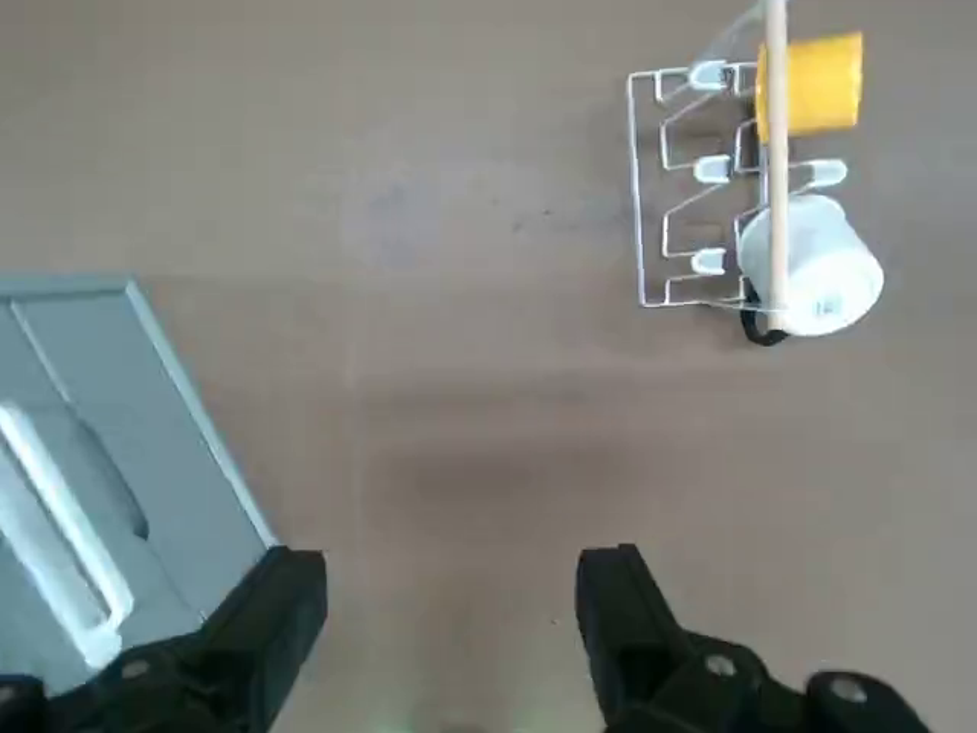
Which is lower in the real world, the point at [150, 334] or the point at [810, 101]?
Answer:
point at [150, 334]
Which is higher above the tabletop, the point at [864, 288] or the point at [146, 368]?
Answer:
point at [864, 288]
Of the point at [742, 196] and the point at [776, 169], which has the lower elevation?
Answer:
point at [742, 196]
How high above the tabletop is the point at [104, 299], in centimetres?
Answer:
5.2
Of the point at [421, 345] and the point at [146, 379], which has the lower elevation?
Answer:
point at [421, 345]
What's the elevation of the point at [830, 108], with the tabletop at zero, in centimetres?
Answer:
15.1
